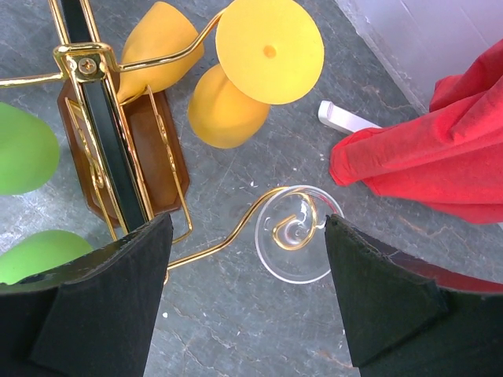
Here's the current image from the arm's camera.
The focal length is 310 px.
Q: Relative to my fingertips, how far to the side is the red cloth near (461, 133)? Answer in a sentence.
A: Measured left/right from the fingertips, the red cloth near (461, 133) sits 7.2 inches to the right.
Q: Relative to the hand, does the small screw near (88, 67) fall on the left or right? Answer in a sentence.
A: Compared with the jaws, the small screw near (88, 67) is off to the left.
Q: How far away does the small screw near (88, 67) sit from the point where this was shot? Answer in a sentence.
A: The scene depth at the small screw near (88, 67) is 5.9 inches.
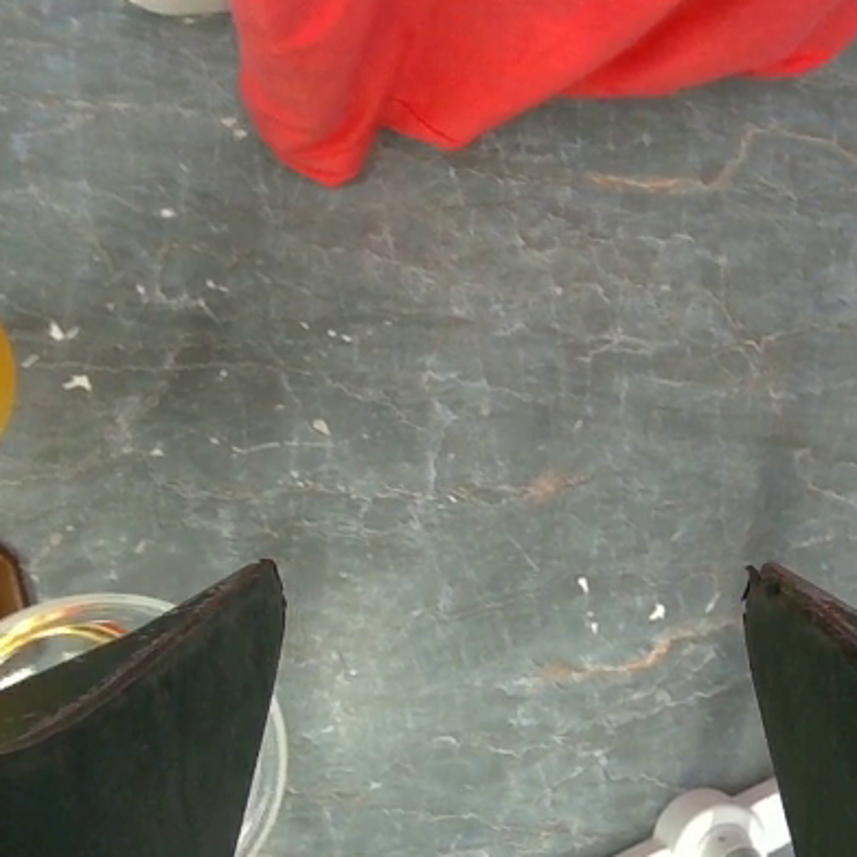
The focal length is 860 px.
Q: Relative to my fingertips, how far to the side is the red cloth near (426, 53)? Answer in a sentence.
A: Measured left/right from the fingertips, the red cloth near (426, 53) sits 1.4 inches to the left.
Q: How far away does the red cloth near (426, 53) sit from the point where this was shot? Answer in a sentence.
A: The scene depth at the red cloth near (426, 53) is 13.9 inches.
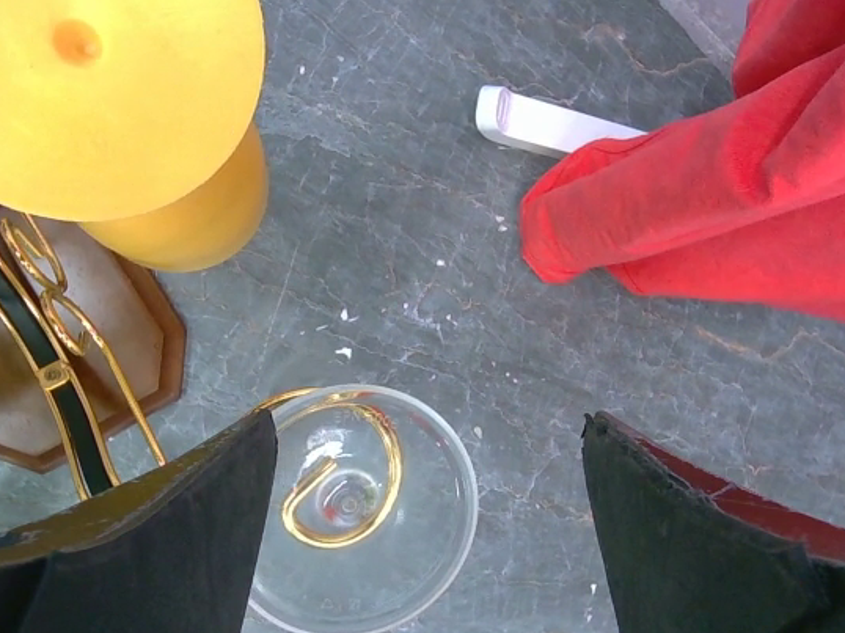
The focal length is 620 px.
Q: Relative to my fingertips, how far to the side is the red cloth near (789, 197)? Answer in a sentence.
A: Measured left/right from the fingertips, the red cloth near (789, 197) sits 4.6 inches to the right.
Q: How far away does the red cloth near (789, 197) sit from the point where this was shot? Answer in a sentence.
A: The scene depth at the red cloth near (789, 197) is 7.7 inches.
